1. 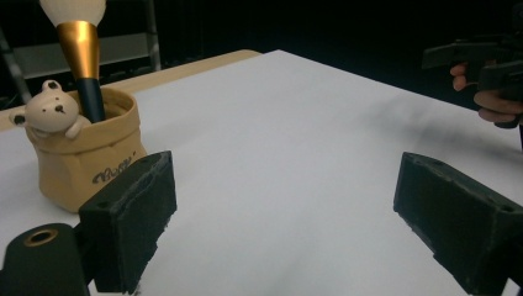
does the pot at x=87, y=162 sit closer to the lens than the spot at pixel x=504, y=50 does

Yes.

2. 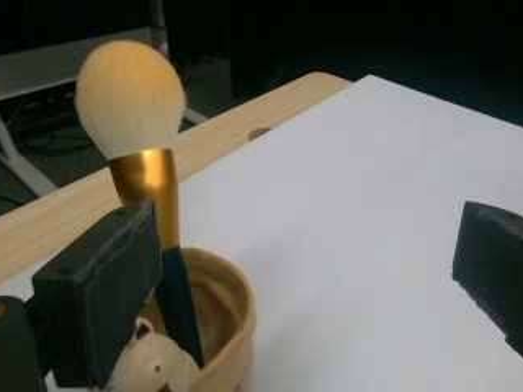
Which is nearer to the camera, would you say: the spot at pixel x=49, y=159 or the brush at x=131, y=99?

Depth-wise, of the spot at pixel x=49, y=159 and the brush at x=131, y=99, the nearer is the brush at x=131, y=99.

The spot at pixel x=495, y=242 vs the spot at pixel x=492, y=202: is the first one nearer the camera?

Yes.

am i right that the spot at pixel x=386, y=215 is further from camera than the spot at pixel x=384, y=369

Yes.

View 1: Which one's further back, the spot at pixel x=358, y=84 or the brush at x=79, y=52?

Comparing the brush at x=79, y=52 and the spot at pixel x=358, y=84, the more distant object is the spot at pixel x=358, y=84.

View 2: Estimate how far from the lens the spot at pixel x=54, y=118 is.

Looking through the camera, the spot at pixel x=54, y=118 is about 176.9 centimetres away.

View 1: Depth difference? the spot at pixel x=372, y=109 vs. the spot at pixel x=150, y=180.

Seen from the camera, the spot at pixel x=372, y=109 lies further off than the spot at pixel x=150, y=180 by about 38.6 centimetres.

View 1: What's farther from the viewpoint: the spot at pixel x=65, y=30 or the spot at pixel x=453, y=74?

Ranking the spot at pixel x=65, y=30 and the spot at pixel x=453, y=74 by depth, the farther comes out as the spot at pixel x=453, y=74.

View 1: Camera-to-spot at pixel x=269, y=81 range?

From where the picture was taken, the spot at pixel x=269, y=81 is about 49.6 centimetres away.

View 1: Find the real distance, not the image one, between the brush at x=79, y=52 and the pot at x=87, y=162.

The Euclidean distance from the brush at x=79, y=52 to the pot at x=87, y=162 measures 9.2 centimetres.

